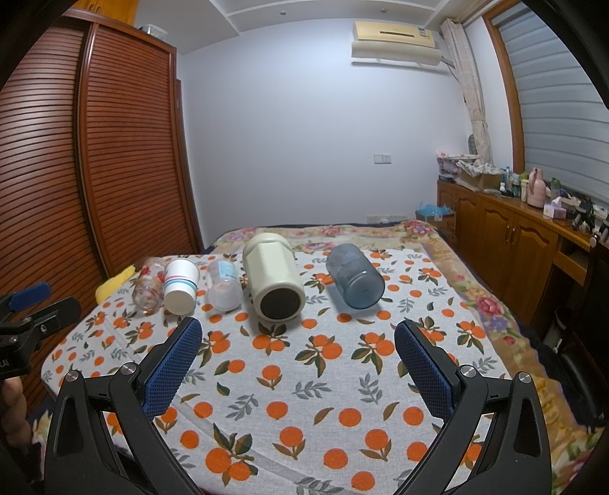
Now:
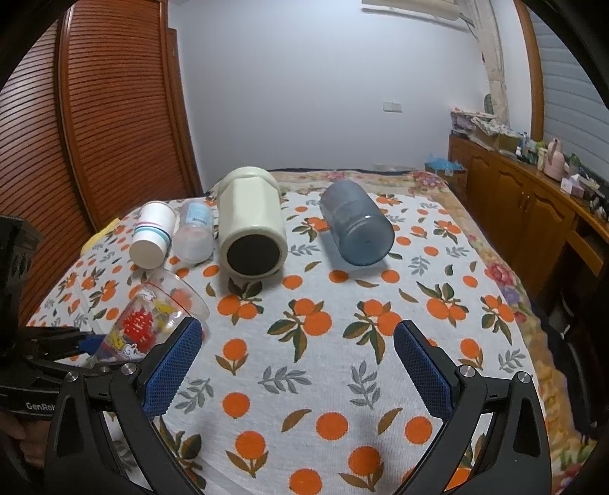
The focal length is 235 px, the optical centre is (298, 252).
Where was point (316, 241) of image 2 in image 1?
[324, 293]
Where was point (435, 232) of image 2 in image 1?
[419, 278]
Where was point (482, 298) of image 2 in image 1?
[458, 324]
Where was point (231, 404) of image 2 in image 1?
[273, 409]
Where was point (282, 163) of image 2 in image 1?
[280, 218]
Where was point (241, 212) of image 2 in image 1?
[270, 271]
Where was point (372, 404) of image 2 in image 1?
[377, 401]
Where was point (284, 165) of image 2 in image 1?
[283, 221]
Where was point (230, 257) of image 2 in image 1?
[262, 306]
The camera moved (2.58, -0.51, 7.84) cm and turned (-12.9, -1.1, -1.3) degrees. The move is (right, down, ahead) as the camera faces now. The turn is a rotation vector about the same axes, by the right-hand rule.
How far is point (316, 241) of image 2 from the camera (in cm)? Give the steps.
Match in image 1: (324, 293)
Lens distortion: small
With the camera's turn undone = (324, 293) rotated by (12.9, 1.1, 1.3) degrees = (328, 240)
Shift in x = 328 - 316 = 12 px
Pixels from centre = 328 - 298 = 30 px
Depth = (focal length * move right - pixels from centre * move ahead) / shift = (235 * 2.58 - 30 * 7.84) / 12 = (606.3 - 235.2) / 12 = 371.1 / 12 = 30.9 cm
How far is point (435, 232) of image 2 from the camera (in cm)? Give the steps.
Match in image 1: (419, 278)
Lens distortion: too large to triangulate
Depth by eye ≈ 29.6 cm
